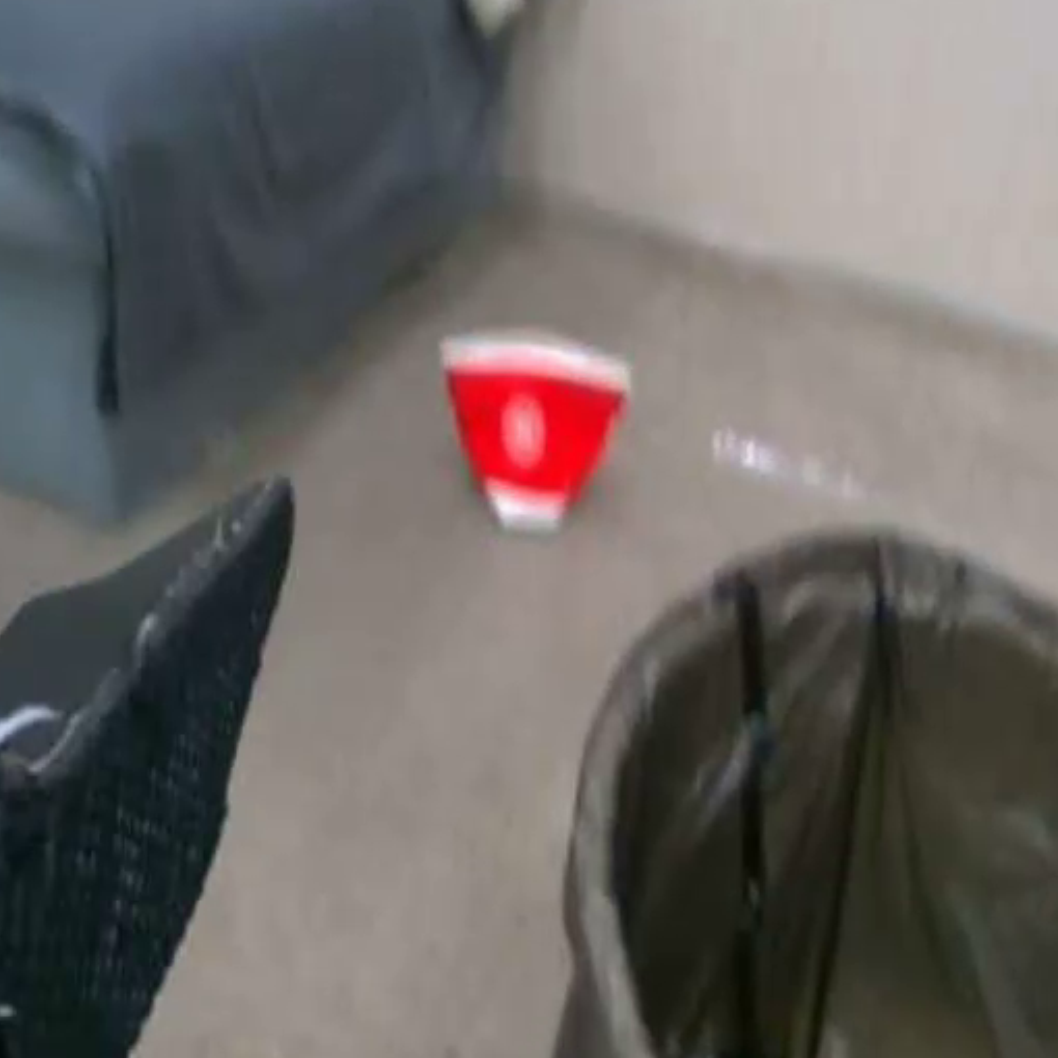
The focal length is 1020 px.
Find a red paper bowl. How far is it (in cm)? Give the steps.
Location: (538, 401)
Edges: (459, 431), (610, 431)
Span in the image = 610 - 459 = 151 px
Real span ≈ 12.6 cm
Depth = focal length * real span / span in the image = 1020 * 12.6 / 151 = 85.1 cm
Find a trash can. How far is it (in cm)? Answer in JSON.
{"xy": [920, 930], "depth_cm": 43.4}
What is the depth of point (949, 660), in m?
0.399
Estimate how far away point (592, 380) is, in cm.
85.1
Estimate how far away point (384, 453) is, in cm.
90.4
